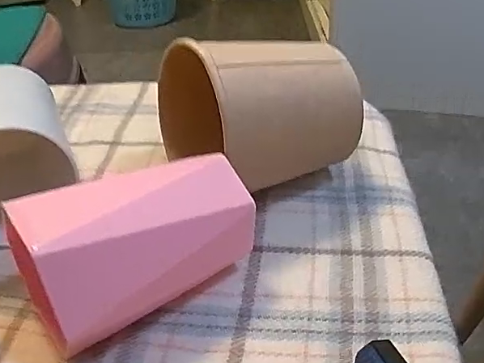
Query: With pixel rows counted downward from the top edge, which has the smaller row number, the white cup @ x=8, y=154 or the pink faceted cup @ x=133, y=243?
Result: the white cup
Query: After trading the spots of the pink faceted cup @ x=133, y=243 and the white cup @ x=8, y=154, which way would the pink faceted cup @ x=133, y=243 have moved in the picture, left or right?
Result: left
Query: If the screen darkens row by row starting at the bottom, which of the pink faceted cup @ x=133, y=243 or the tan cup @ x=262, y=110 goes dark first?
Result: the pink faceted cup
Query: Is the pink faceted cup @ x=133, y=243's pixel column index in the image higher than the tan cup @ x=262, y=110's?
Result: no
Query: To keep a tool well away from the white cup @ x=8, y=154, on which side of the tan cup @ x=262, y=110 should it wait, left or right in the image?
Result: right
